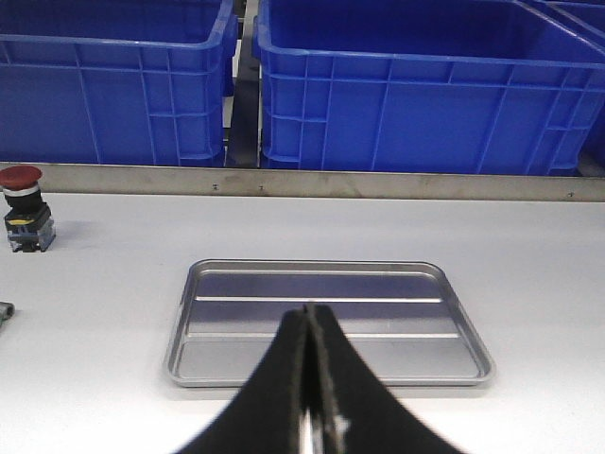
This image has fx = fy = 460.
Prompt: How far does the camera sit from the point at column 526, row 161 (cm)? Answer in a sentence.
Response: In this image, the depth of the point at column 526, row 161 is roughly 59.2 cm.

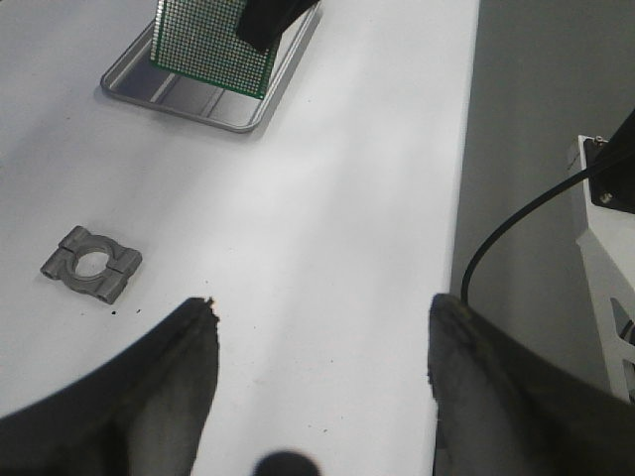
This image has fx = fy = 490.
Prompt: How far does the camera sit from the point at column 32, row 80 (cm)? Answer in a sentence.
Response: In this image, the depth of the point at column 32, row 80 is roughly 43.4 cm.

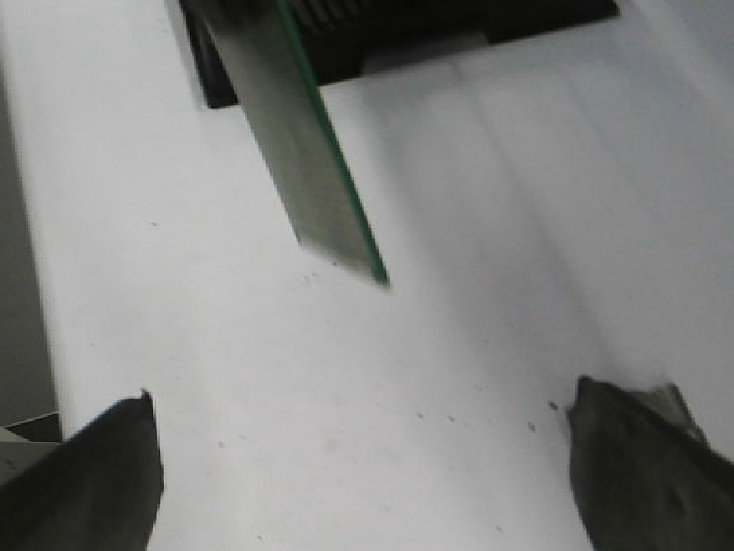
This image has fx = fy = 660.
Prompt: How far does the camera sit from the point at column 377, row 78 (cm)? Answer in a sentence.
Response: In this image, the depth of the point at column 377, row 78 is roughly 39.4 cm.

